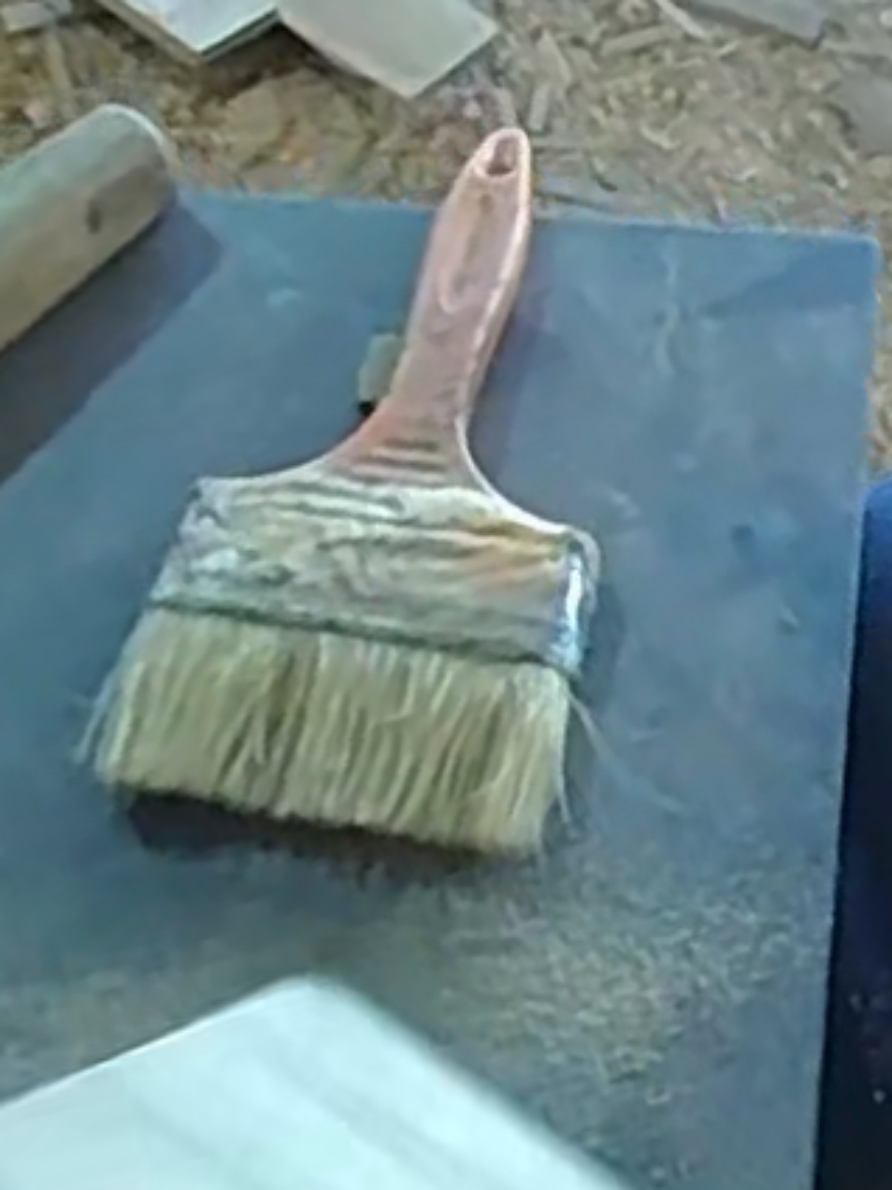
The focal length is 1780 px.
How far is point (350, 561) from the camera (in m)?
0.38
